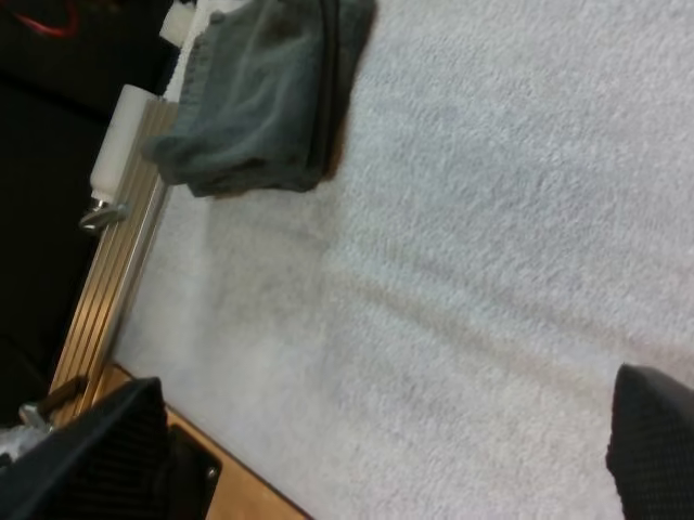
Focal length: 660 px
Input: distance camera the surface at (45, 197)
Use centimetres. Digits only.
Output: 100.3
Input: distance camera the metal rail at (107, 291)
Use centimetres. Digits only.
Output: 69.0
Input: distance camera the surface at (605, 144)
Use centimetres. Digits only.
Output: 35.2
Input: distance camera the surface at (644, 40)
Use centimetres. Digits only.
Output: 35.2
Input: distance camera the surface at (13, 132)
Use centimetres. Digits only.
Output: 95.9
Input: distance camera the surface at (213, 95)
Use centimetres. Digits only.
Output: 52.6
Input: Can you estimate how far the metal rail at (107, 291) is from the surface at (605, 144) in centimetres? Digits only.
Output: 52.3
